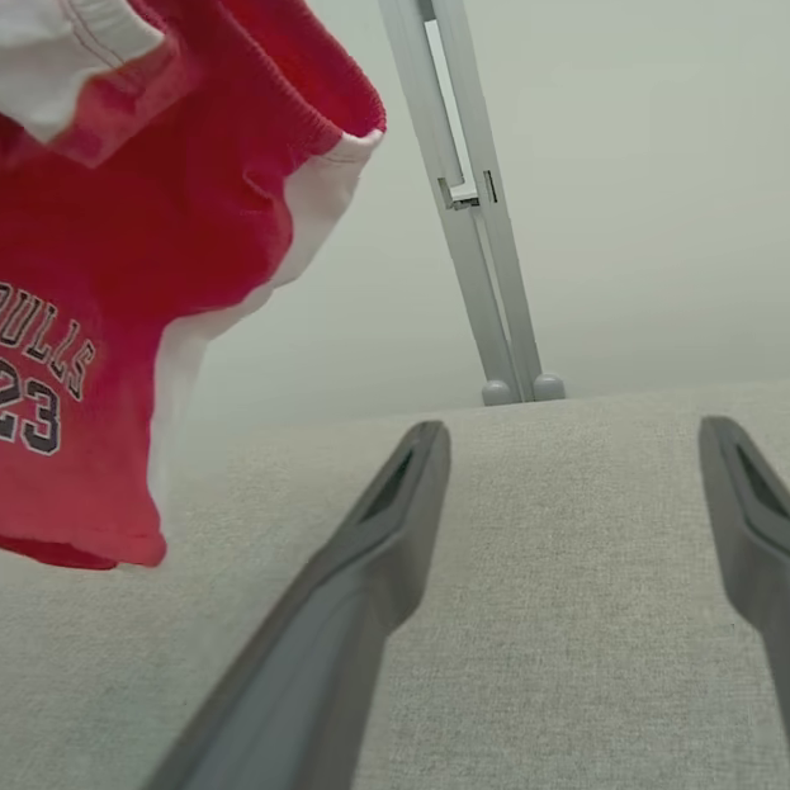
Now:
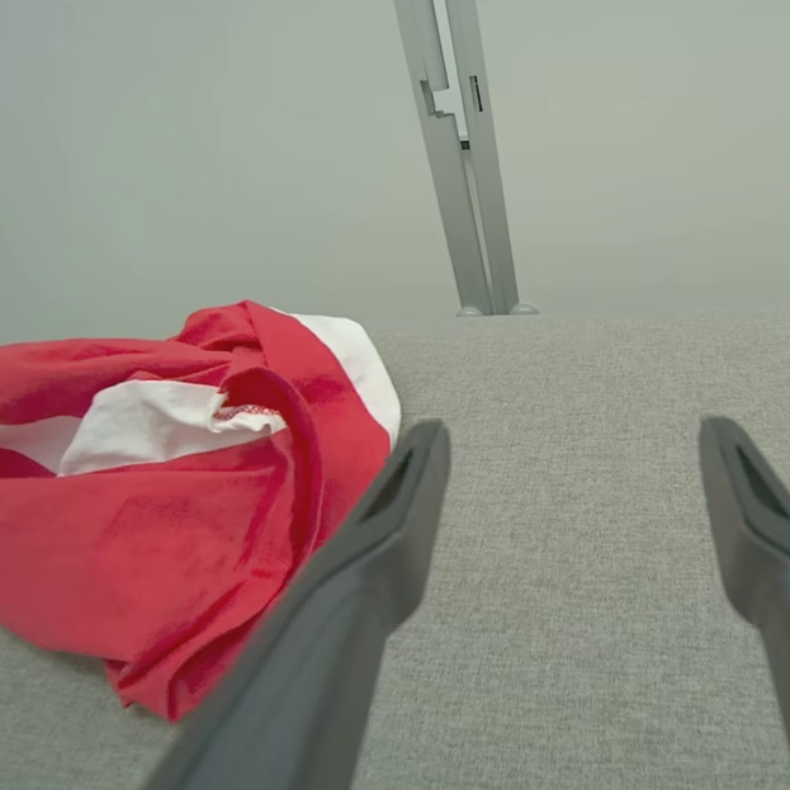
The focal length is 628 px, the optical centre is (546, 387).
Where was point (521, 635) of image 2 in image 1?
[585, 757]
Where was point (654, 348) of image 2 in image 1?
[682, 439]
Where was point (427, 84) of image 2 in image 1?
[444, 181]
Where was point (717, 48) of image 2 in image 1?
[715, 130]
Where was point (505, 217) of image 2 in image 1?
[524, 297]
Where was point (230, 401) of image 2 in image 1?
moved
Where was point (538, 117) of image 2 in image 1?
[550, 204]
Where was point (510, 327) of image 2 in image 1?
[542, 422]
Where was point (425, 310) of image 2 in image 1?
[453, 387]
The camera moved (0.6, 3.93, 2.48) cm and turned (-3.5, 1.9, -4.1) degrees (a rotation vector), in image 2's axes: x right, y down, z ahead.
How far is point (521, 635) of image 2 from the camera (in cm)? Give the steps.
Match in image 1: (585, 757)
Lens distortion: small
Without the rotation = (585, 757) rotated by (3.5, -1.9, 4.1) degrees = (539, 708)
Parallax in y = 708 - 635 = 73 px
Pixels from centre = 708 - 387 = 321 px
Depth = (focal length * move down - pixels from centre * move ahead) / parallax = (628 * 3.93 - 321 * 2.48) / 73 = (2468.04 - 796.08) / 73 = 1671.96 / 73 = 22.9 cm
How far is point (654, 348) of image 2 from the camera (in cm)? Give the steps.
Match in image 1: (682, 439)
Lens distortion: small
Without the rotation = (682, 439) rotated by (3.5, -1.9, 4.1) degrees = (657, 409)
Parallax in y = 409 - 348 = 61 px
Pixels from centre = 409 - 387 = 22 px
Depth = (focal length * move down - pixels from centre * move ahead) / parallax = (628 * 3.93 - 22 * 2.48) / 61 = (2468.04 - 54.56) / 61 = 2413.48 / 61 = 39.6 cm
